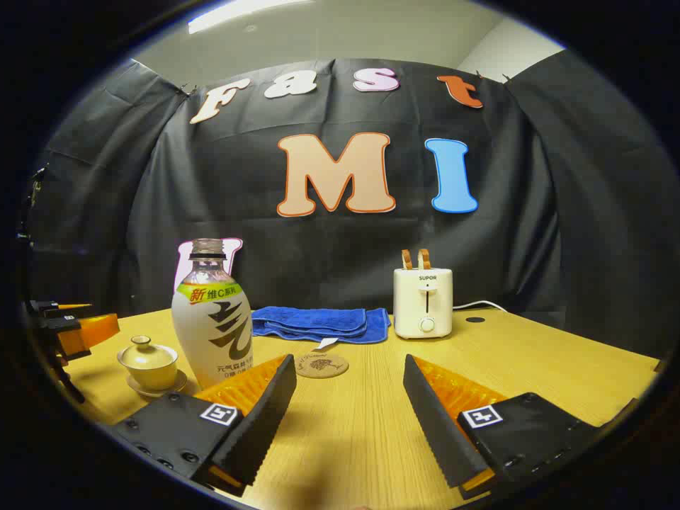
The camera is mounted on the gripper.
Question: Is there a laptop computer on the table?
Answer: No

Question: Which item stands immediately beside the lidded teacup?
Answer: The bottle

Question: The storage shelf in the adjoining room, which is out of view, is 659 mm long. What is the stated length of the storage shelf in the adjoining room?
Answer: 659 mm

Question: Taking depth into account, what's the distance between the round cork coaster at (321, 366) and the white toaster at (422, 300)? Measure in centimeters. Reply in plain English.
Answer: Taking depth into account, the round cork coaster at (321, 366) and the white toaster at (422, 300) are 24.5 centimeters apart.

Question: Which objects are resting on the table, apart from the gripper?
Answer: Bottle, lidded teacup, towel, round coaster, toaster

